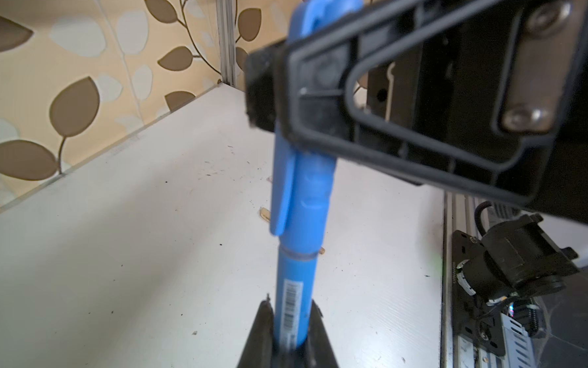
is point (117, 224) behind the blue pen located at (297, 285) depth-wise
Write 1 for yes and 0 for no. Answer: 1
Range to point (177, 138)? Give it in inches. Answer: It's 20.6 inches away.
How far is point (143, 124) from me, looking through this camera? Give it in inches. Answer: The depth is 21.7 inches.
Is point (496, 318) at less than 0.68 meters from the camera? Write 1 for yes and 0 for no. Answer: 1
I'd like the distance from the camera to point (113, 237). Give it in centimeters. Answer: I'd estimate 35.3 centimeters.
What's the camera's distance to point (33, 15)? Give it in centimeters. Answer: Depth: 32.9 centimeters.
